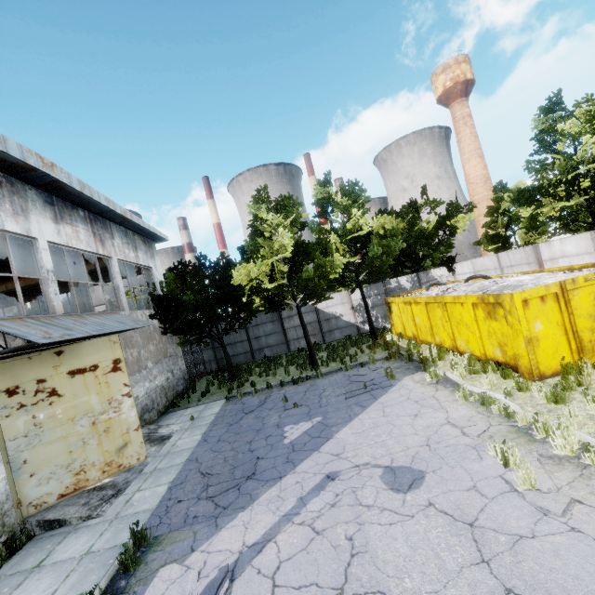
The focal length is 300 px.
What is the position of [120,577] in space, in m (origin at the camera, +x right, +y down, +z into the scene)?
(-3.09, 4.89, 5.19)

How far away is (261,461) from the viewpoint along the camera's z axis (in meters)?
7.94

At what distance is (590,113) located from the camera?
48.7 ft

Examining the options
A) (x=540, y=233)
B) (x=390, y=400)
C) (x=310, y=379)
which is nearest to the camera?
(x=390, y=400)

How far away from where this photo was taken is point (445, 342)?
43.5 ft

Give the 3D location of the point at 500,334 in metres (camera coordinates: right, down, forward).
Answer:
(6.51, 1.18, 9.53)

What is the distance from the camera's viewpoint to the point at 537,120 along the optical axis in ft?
54.3

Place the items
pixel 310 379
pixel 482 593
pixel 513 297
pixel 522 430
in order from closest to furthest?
pixel 482 593
pixel 522 430
pixel 513 297
pixel 310 379

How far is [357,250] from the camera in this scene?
17984mm

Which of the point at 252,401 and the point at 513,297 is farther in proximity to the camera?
the point at 252,401

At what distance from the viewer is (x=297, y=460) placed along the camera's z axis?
24.8 ft

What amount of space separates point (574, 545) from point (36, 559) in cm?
965

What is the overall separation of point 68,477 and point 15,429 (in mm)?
1806

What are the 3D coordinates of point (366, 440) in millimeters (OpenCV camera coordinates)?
(1791, 3689, 7691)

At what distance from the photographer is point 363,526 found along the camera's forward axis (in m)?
4.98

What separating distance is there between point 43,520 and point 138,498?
214 cm

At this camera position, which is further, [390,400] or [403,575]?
[390,400]

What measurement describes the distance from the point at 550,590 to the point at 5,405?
10.8 metres

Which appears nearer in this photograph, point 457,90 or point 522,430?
point 522,430

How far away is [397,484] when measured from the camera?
5.77 metres

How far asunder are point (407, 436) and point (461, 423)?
4.34 ft

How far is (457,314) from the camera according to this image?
11.7 meters

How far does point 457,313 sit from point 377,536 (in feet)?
30.1
